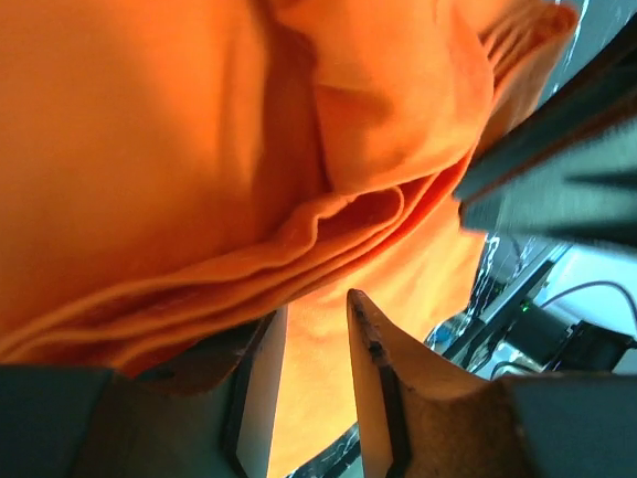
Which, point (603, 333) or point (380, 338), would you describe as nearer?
point (380, 338)

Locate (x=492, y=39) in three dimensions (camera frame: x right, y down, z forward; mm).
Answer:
(61, -70, 150)

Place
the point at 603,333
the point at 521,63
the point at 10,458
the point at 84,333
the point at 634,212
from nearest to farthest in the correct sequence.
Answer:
the point at 10,458, the point at 84,333, the point at 634,212, the point at 521,63, the point at 603,333

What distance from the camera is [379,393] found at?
0.215 feet

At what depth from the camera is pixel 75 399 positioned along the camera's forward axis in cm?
3.3

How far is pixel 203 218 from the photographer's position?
0.343 feet

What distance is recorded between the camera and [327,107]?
11.0cm

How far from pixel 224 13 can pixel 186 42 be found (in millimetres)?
11

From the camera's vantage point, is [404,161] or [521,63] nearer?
[404,161]

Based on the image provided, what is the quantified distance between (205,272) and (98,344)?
2.8 cm

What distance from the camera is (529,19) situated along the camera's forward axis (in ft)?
0.53

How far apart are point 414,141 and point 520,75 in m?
0.09

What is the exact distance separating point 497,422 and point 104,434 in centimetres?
3.1

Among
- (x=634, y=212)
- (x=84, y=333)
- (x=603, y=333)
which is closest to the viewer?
(x=84, y=333)

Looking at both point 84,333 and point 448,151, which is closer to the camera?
point 84,333

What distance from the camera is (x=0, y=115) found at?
0.07 meters

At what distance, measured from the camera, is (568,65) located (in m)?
0.24

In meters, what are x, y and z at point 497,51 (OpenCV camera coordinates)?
(0.064, -0.067, 0.153)

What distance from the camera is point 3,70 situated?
0.07 metres

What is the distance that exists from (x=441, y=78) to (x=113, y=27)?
0.253ft

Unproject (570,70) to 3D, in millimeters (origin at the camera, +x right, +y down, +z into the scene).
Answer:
(147, -99, 249)

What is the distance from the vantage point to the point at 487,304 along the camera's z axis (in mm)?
445

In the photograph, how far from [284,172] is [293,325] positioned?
0.06 metres
